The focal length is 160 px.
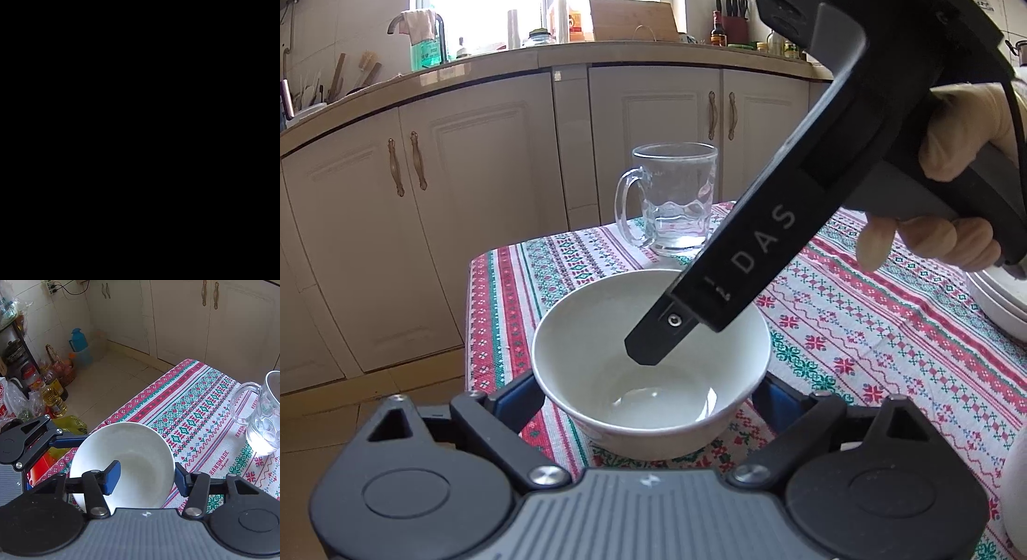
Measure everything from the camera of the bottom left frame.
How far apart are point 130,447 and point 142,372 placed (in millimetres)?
1103

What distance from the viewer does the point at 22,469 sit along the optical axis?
121 mm

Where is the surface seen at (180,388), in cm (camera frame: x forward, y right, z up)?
(27.2, 7.1, 5.5)

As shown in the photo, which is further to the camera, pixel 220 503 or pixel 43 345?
pixel 43 345

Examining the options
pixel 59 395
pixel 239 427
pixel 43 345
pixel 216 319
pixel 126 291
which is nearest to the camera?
pixel 239 427

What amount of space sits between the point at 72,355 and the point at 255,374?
1.354 metres

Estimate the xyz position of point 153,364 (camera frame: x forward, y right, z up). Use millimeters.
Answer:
(1189, 101, 432)

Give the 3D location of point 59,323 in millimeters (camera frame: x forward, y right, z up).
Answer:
(1140, -744, 897)

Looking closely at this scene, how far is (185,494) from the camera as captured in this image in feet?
0.318

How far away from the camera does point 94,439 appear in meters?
0.163

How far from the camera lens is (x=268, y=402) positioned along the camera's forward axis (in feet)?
0.423

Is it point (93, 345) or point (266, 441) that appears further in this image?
point (93, 345)

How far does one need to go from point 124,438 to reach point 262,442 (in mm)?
175

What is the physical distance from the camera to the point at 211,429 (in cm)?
21.5

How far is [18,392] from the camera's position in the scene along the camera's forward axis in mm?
823

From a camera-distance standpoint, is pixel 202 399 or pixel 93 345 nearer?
pixel 202 399

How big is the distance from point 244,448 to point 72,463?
0.711ft

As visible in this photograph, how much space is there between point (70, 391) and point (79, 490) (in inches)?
49.99

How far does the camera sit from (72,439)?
6.43 inches

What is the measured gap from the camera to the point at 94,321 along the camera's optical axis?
52.96 inches

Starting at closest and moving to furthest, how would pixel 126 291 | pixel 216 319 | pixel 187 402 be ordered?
pixel 187 402, pixel 216 319, pixel 126 291

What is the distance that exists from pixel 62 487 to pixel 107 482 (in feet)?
0.097

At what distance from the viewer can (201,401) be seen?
0.249 metres
